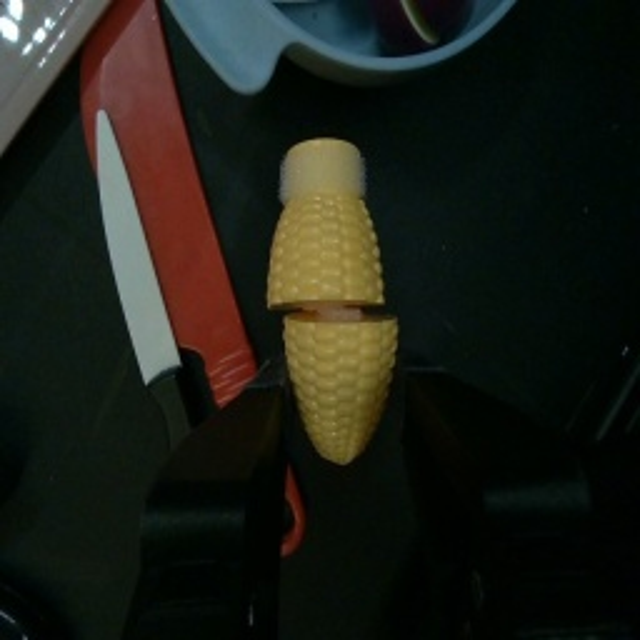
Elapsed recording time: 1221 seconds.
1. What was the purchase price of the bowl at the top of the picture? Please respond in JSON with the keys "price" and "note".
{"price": null, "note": "The price cannot be determined from the photo."}
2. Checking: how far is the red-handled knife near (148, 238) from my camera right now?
15.9cm
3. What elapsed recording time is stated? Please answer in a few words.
1221 seconds
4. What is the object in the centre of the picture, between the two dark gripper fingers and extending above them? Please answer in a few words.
A toy corn cob in two pieces
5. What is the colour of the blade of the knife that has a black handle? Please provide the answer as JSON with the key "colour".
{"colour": "white"}
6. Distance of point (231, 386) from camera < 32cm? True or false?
True
